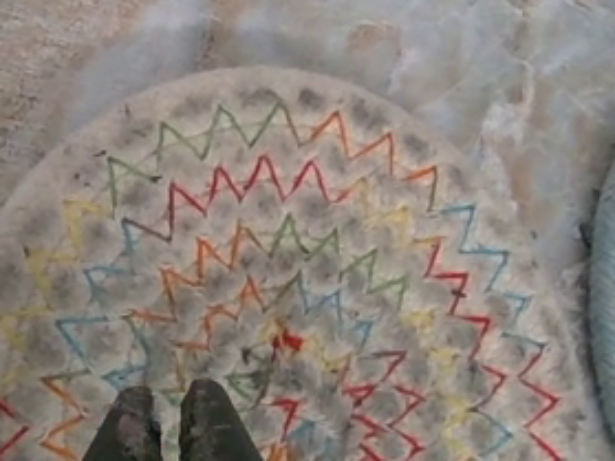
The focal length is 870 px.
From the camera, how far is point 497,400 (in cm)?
14.5

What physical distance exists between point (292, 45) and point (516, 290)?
5.3cm

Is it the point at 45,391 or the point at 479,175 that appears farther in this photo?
the point at 479,175

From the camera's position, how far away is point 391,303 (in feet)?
0.45

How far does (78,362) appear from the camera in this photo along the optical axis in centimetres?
11.3

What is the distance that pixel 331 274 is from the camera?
0.13 meters

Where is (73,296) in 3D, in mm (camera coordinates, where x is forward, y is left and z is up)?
(113, 31, -9)

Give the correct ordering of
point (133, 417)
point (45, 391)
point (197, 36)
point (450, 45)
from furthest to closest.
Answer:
1. point (450, 45)
2. point (197, 36)
3. point (45, 391)
4. point (133, 417)

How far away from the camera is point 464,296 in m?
0.14

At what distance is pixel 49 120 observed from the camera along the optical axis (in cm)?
12.1

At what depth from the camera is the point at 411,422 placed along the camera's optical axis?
138 mm

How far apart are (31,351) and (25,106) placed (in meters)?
0.04

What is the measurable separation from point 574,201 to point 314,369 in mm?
65

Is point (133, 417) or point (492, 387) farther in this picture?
point (492, 387)

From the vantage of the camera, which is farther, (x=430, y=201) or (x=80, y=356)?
(x=430, y=201)

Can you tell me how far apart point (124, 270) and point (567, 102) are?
0.09m

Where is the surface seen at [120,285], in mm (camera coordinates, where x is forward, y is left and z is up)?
(116, 25, -8)

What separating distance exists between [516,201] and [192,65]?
0.06 meters

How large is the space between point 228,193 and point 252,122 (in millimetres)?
11

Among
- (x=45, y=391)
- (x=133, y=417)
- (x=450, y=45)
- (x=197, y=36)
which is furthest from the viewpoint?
(x=450, y=45)

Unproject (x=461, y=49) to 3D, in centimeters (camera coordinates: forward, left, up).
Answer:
(15.8, -2.7, 3.2)

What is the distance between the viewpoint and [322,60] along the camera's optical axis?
5.68 inches

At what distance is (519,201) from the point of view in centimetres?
16.1
